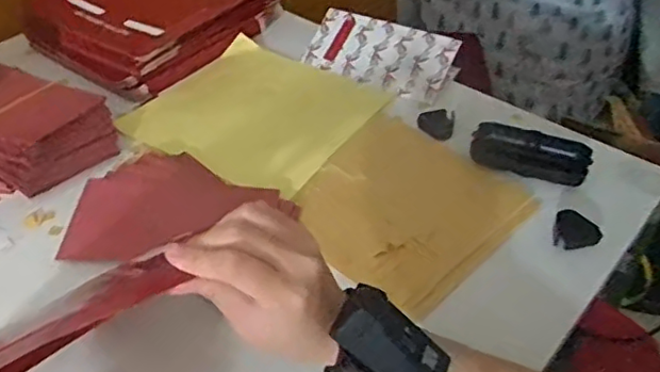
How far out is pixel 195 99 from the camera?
2.373 ft

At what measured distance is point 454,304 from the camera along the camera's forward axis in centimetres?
50.8

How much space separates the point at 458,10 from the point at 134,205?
1.117 m

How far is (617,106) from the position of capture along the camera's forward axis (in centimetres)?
148.7

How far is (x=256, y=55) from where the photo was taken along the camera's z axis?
799 mm

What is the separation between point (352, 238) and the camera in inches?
21.97

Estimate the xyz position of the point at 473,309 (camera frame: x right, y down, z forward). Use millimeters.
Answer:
(112, 96, 504)

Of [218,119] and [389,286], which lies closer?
[389,286]

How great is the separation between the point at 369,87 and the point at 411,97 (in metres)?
0.050

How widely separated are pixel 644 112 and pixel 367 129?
3.446 feet

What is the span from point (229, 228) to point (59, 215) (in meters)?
0.300

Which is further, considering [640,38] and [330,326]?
[640,38]

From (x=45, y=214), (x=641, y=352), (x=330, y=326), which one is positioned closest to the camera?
(x=330, y=326)

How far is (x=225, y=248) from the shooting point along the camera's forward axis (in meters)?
0.349

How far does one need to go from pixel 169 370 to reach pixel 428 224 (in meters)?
0.244

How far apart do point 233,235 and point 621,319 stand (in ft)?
2.114

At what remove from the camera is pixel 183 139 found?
0.681 meters

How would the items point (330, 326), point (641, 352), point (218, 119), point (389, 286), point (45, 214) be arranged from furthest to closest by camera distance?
point (641, 352) → point (218, 119) → point (45, 214) → point (389, 286) → point (330, 326)

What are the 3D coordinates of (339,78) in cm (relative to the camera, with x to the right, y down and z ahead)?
(1.1, -12.7, 76.8)

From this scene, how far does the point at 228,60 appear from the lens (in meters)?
0.791

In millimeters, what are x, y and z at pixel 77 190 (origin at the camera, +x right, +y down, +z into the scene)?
(-236, 4, 614)

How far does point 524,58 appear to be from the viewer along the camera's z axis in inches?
58.78
